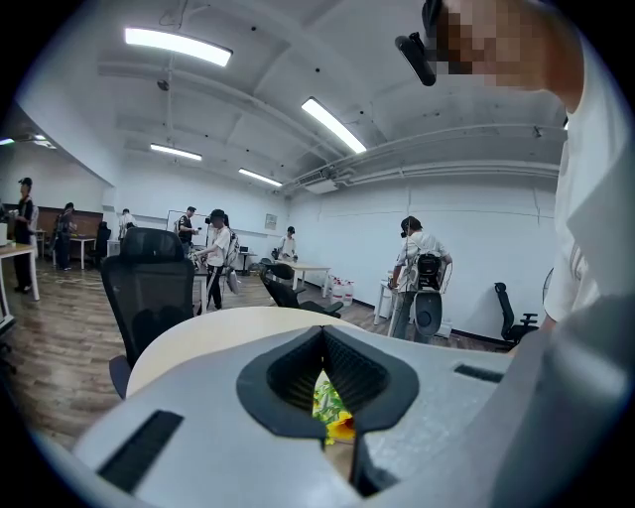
1. When you look at this photo, can you tell me which of the two, pixel (233,182) or pixel (199,133), is positioned farther away from the camera that took it?
pixel (233,182)
2. When you look at this photo, can you tell me which of the two, pixel (203,202) or pixel (361,321), is positioned farther away from the camera that took it?
pixel (203,202)
3. When you look at this photo, can you tell me which of the two, pixel (231,170) or pixel (214,130), is positioned farther away from the camera that took it?
pixel (231,170)
4. Find the depth of pixel (267,121). Report lengths in feet.
7.3 feet
5. What distance separates pixel (199,133) from pixel (214,130)? Report lengths in feet.
1.5 feet
6. how far apart pixel (267,121) and pixel (233,182)
Report lengths in feet.
9.8 feet
7. Distance of pixel (203,202) relative to pixel (231,170)? Report lengths in feet.
4.5 feet
